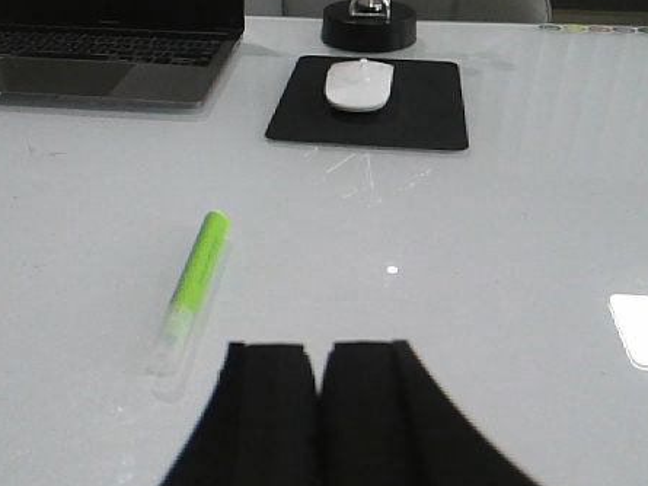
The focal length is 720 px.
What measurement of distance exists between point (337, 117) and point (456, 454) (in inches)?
21.23

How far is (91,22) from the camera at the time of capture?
2.603 ft

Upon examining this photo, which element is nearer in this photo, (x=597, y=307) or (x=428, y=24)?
(x=597, y=307)

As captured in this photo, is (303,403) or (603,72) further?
(603,72)

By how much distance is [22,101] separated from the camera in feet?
2.057

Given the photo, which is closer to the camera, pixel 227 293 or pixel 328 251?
pixel 227 293

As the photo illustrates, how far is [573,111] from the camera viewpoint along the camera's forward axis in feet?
2.075

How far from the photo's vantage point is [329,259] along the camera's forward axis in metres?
0.435

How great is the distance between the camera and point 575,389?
0.350 metres

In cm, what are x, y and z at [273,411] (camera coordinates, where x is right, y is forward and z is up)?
(-0.7, 9.8, -2.3)

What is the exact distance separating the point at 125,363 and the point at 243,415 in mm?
279

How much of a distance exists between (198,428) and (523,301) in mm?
336

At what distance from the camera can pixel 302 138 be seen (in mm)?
573

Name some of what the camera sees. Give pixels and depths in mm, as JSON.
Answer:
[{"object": "green highlighter", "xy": [191, 281], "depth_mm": 392}]

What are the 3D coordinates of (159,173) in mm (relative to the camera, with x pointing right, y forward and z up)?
(-121, 523, 51)

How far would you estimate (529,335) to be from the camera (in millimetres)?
382

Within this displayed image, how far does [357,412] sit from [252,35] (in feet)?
2.468

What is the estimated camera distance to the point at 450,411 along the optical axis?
3.80 inches
